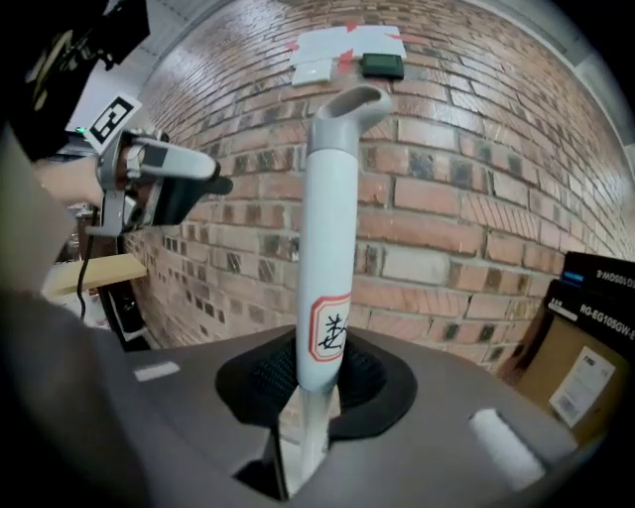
Determine the distance from the red-edged label at (330, 330) to the point at (234, 298). I need it in inches.
Answer: 14.6
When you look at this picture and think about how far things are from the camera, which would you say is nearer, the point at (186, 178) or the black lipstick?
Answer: black lipstick not found
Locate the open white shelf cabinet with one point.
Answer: not in the image
